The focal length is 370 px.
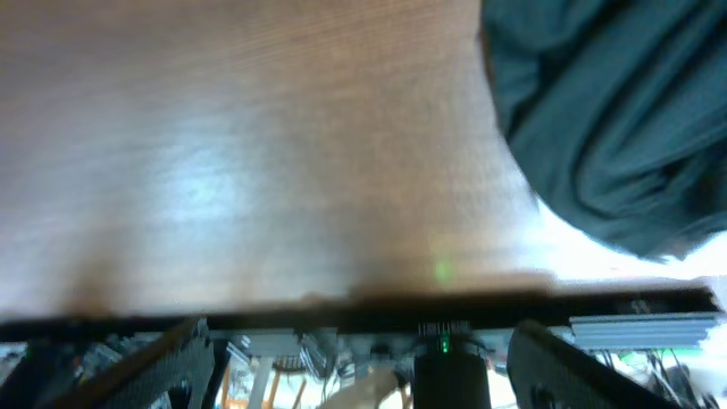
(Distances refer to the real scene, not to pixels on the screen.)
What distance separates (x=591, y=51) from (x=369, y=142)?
11.3cm

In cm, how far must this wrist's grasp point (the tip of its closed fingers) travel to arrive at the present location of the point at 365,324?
26.2

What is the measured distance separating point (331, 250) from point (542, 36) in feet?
0.655

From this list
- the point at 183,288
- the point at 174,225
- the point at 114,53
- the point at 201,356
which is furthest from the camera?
the point at 183,288

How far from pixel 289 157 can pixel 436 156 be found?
90 millimetres

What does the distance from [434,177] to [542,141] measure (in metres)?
0.065

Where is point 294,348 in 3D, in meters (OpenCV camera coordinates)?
(-0.068, 0.150, 0.382)

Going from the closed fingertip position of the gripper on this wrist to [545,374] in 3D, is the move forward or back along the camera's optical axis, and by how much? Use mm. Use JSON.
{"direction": "back", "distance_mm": 18}

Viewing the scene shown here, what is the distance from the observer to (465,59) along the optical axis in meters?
0.174

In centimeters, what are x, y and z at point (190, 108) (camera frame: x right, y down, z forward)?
(-9.8, -5.4, 21.1)

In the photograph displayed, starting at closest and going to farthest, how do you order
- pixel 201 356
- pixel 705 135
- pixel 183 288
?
pixel 201 356 → pixel 705 135 → pixel 183 288

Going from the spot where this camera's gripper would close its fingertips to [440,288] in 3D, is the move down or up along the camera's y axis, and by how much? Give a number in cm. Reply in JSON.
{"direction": "down", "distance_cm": 3.7}

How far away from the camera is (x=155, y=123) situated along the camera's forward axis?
221 mm

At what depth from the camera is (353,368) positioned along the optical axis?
0.368m

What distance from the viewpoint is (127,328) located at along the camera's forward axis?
43.2 cm

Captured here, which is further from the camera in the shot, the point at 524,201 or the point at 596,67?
the point at 524,201

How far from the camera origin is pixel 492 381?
0.308 metres

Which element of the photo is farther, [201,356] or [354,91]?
[354,91]

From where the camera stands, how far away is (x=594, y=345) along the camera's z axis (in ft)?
0.992

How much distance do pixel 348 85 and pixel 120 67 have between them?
124mm

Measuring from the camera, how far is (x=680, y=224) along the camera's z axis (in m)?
0.194

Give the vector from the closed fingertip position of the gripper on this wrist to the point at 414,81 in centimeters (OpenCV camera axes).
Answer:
(2.7, -9.6, 8.9)

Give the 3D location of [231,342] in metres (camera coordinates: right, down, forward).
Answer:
(-0.142, 0.154, 0.405)

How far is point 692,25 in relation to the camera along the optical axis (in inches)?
5.23

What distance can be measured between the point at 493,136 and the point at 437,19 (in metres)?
0.071

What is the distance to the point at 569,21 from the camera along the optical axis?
0.149m

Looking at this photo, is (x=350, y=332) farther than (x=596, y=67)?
Yes
